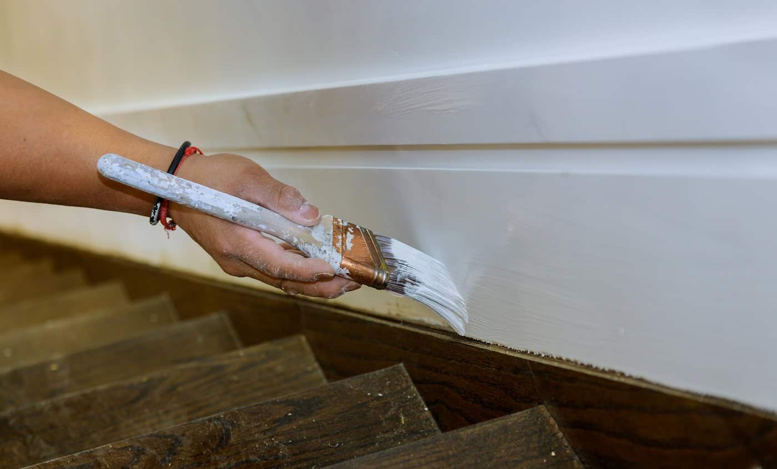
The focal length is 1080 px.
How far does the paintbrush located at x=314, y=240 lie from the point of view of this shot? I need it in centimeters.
around 75.3 centimeters
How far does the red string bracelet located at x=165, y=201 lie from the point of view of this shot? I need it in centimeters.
around 79.8 centimeters
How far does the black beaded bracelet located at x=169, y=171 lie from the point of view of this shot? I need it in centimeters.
around 78.1 centimeters
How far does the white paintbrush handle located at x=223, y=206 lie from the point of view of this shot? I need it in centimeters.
around 73.1 centimeters
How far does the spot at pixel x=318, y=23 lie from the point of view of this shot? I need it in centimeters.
around 82.3 centimeters
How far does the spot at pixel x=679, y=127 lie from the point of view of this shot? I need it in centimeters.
around 60.2 centimeters
